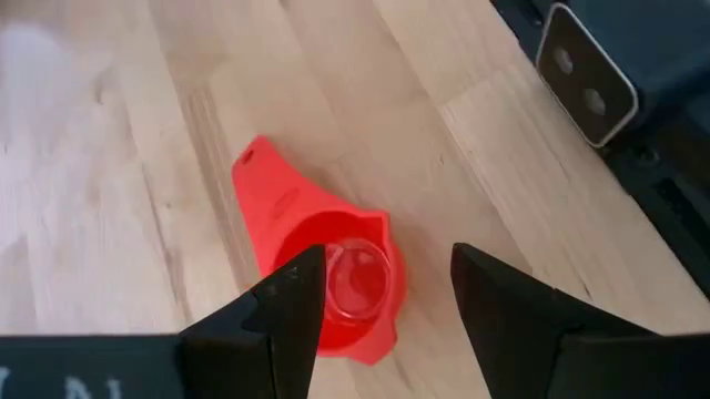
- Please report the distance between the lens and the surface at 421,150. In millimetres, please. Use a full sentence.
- The surface at 421,150 sits 171 mm from the camera.
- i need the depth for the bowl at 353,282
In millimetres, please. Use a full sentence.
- The camera sees the bowl at 353,282 at a depth of 164 mm.
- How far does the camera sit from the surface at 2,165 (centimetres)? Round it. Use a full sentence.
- The surface at 2,165 has a depth from the camera of 33 cm.
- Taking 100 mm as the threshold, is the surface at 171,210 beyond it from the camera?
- Yep
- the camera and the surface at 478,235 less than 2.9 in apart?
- Nope
